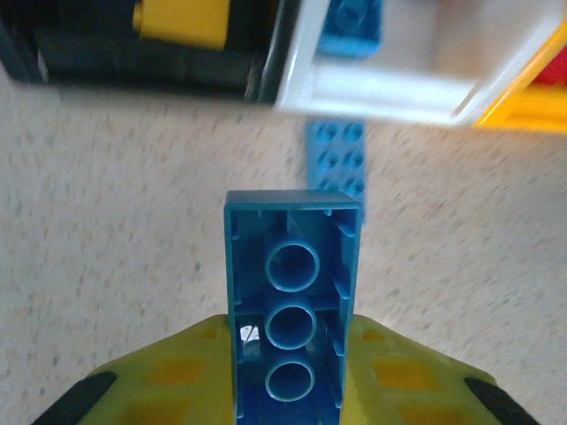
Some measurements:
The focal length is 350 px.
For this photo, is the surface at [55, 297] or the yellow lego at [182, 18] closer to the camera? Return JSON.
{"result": "yellow lego at [182, 18]"}

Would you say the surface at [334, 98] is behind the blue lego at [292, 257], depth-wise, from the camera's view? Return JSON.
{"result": true}

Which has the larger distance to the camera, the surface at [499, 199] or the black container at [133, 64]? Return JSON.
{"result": "surface at [499, 199]"}

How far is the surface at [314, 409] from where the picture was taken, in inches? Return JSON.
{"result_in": 3.6}

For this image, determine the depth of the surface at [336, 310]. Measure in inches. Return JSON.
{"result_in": 3.5}

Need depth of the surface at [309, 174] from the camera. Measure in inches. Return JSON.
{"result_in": 8.2}

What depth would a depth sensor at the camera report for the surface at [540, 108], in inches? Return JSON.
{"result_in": 8.1}

